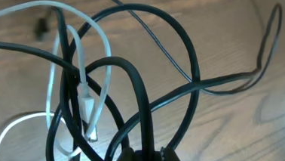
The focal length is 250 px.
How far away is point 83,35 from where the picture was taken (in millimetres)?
316

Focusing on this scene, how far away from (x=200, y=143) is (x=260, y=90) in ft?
0.49

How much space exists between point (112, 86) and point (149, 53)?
0.07 meters

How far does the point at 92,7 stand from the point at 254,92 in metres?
0.30

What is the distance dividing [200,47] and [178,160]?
0.33 m

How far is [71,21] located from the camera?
328 millimetres

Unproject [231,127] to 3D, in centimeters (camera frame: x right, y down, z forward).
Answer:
(14.7, 7.7, 40.3)

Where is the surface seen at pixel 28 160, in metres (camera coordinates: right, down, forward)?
(-0.140, 0.099, 0.307)

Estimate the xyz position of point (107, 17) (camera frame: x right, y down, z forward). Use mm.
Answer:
(-49, -88, 344)

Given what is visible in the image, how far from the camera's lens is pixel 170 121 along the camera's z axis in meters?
0.37

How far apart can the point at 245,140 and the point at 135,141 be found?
0.19m

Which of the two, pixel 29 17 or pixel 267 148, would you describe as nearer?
pixel 29 17

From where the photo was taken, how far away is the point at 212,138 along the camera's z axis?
391 mm

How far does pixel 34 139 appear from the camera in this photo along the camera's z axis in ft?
1.02

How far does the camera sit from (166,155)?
0.09 metres

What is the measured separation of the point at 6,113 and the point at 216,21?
1.094 feet

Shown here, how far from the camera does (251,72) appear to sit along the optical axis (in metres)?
0.42

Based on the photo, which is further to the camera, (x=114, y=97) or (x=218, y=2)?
(x=218, y=2)

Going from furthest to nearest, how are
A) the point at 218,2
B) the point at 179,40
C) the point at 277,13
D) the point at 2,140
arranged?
the point at 277,13
the point at 218,2
the point at 179,40
the point at 2,140

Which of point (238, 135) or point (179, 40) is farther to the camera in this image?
point (238, 135)

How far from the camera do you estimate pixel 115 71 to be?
0.34m

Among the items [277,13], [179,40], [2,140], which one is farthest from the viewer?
[277,13]

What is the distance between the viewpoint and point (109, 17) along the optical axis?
34.4 centimetres
